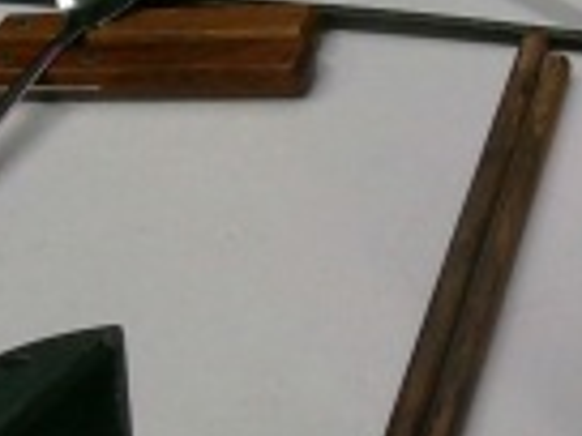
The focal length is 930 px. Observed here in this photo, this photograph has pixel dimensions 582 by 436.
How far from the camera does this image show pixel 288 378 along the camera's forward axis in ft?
0.593

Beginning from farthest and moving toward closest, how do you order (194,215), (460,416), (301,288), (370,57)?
(370,57) > (194,215) > (301,288) > (460,416)

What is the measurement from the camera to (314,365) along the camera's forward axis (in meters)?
0.181

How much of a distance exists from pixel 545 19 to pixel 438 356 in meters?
0.117

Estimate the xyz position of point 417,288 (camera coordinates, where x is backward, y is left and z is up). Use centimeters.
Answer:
(-18.9, -2.6, -1.4)

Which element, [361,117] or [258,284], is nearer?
[258,284]

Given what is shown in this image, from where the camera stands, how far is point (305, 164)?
0.746 ft

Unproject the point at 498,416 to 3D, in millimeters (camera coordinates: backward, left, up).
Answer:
(-161, -37, -36)

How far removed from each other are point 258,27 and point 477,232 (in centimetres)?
9.6

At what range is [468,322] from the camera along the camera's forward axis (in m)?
0.175

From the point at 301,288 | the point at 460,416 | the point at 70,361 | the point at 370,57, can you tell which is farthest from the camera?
the point at 370,57

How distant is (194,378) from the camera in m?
0.187

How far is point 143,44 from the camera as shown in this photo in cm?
26.7

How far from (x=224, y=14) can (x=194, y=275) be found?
0.289 feet

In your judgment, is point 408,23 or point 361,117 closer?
point 361,117

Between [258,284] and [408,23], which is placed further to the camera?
[408,23]

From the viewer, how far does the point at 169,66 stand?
0.258m

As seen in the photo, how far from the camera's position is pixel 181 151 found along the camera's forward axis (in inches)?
9.58

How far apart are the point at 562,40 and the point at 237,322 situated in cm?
11.2

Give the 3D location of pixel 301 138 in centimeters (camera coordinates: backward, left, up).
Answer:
(-23.5, -0.4, 1.9)

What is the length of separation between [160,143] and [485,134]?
0.084 m

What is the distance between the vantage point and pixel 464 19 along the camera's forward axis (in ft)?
0.820

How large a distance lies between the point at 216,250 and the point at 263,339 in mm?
31
